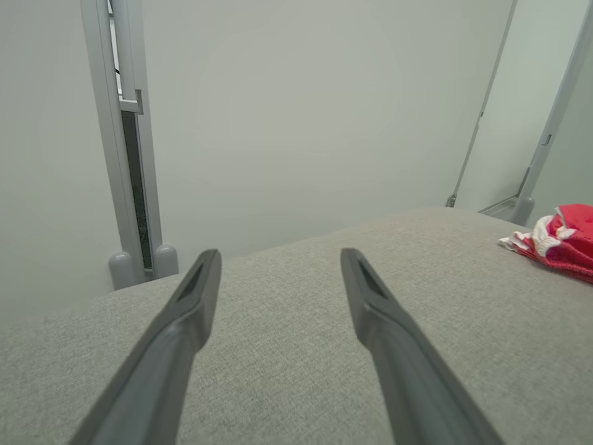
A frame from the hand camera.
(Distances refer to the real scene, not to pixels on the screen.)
- Euclidean the spot at pixel x=538, y=37–the spot at pixel x=420, y=299: 43 inches
- depth at the spot at pixel x=420, y=299: 10 inches
- measured depth of the spot at pixel x=492, y=363: 8 inches
- range to the spot at pixel x=118, y=234: 20 inches
- the spot at pixel x=290, y=279 depth value: 11 inches
- the spot at pixel x=538, y=37 distance from lens: 35 inches
- depth reading for the spot at pixel x=494, y=156: 43 inches
